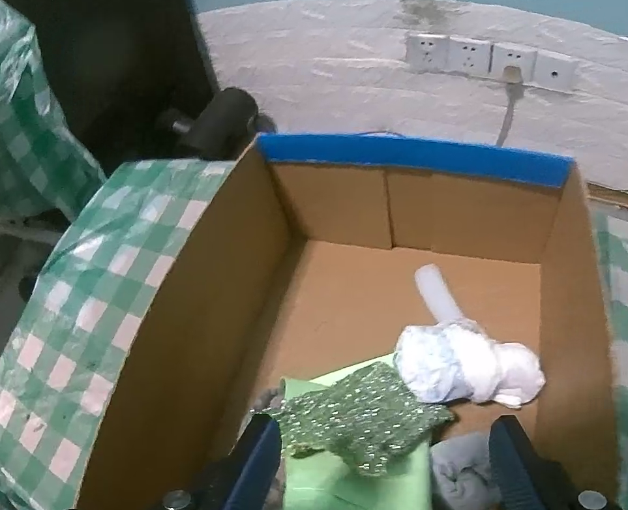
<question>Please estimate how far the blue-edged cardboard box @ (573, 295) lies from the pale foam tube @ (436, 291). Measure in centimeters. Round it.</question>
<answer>11 cm.</answer>
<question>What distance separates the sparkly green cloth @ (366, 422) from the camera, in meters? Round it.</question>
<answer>0.18 m.</answer>
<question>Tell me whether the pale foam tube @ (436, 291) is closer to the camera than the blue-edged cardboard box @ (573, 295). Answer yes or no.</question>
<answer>No.</answer>
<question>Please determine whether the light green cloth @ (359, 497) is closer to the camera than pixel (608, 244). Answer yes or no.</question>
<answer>Yes.</answer>
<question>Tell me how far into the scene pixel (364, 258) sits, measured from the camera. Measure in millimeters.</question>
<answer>328 mm.</answer>
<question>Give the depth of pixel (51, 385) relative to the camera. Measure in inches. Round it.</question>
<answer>13 in.</answer>
